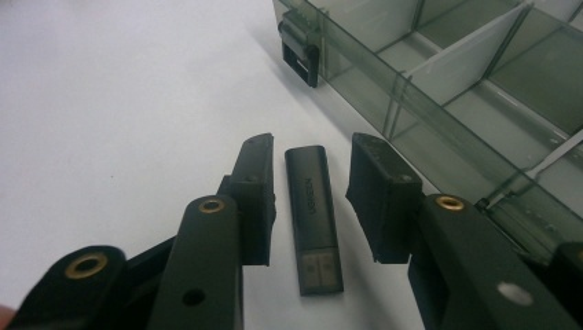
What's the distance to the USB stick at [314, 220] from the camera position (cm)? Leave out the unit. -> 11.7
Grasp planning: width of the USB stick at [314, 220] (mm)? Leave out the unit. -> 16
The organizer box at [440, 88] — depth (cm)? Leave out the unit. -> 12.6
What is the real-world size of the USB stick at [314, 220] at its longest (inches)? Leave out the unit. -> 2.4
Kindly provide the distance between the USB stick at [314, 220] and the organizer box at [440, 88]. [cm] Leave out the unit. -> 7.7
